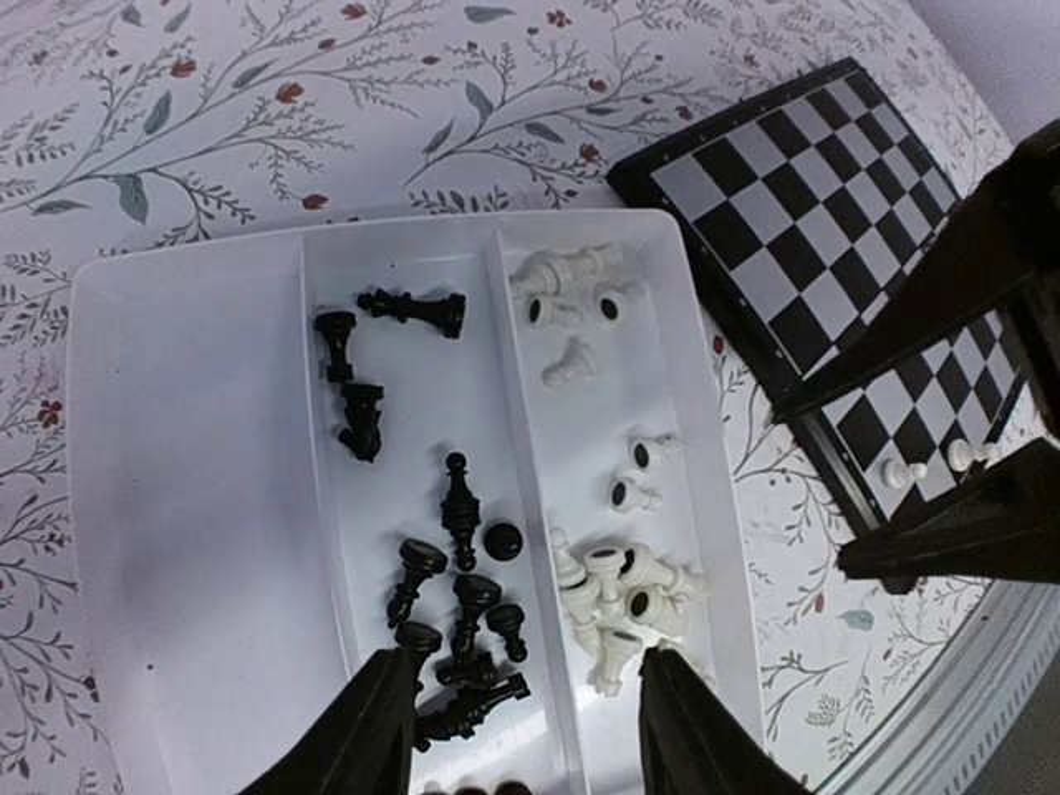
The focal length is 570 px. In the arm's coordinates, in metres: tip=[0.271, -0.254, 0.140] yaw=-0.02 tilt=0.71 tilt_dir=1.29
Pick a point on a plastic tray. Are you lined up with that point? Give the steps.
Plastic tray: at (237, 537)
Going straight down, the gripper lands at: (459, 594)
Error right in the picture ≈ -0.091 m
Error up in the picture ≈ 0.018 m
Picture right, in the arm's axes = (cos(yaw), sin(yaw)) = (cos(-0.02), sin(-0.02)) = (1.000, -0.020)
Picture up, in the arm's axes = (-sin(yaw), cos(yaw)) = (0.020, 1.000)
Move = error right × picture right + error up × picture up = -0.091 × (1.000, -0.020) + 0.018 × (0.020, 1.000) = (-0.091, 0.020) m
New position = tip + move = (0.271, -0.254) + (-0.091, 0.020) = (0.180, -0.234) m
Distance to move = √((-0.091)² + 0.020²) = 0.093 m
Lined up (within 0.02 m)? 0.093 ≥ 0.02, so no
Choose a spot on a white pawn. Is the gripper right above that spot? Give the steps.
White pawn: at (620, 645)
Going straight down, the gripper lands at: (459, 594)
Error right in the picture ≈ 0.070 m
Error up in the picture ≈ -0.027 m
Picture right, in the arm's axes = (cos(yaw), sin(yaw)) = (cos(-0.02), sin(-0.02)) = (1.000, -0.020)
Picture up, in the arm's axes = (-sin(yaw), cos(yaw)) = (0.020, 1.000)
Move = error right × picture right + error up × picture up = 0.070 × (1.000, -0.020) + (-0.027) × (0.020, 1.000) = (0.069, -0.028) m
New position = tip + move = (0.271, -0.254) + (0.069, -0.028) = (0.340, -0.282) m
Distance to move = √(0.069² + (-0.028)²) = 0.074 m
Lined up (within 0.02 m)? 0.074 ≥ 0.02, so no
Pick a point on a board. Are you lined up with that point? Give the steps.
Board: at (807, 197)
Going straight down, the gripper lands at: (459, 594)
Error right in the picture ≈ 0.193 m
Error up in the picture ≈ 0.205 m
Picture right, in the arm's axes = (cos(yaw), sin(yaw)) = (cos(-0.02), sin(-0.02)) = (1.000, -0.020)
Picture up, in the arm's axes = (-sin(yaw), cos(yaw)) = (0.020, 1.000)
Move = error right × picture right + error up × picture up = 0.193 × (1.000, -0.020) + 0.205 × (0.020, 1.000) = (0.197, 0.201) m
New position = tip + move = (0.271, -0.254) + (0.197, 0.201) = (0.468, -0.053) m
Distance to move = √(0.197² + 0.201²) = 0.281 m
Lined up (within 0.02 m)? 0.281 ≥ 0.02, so no
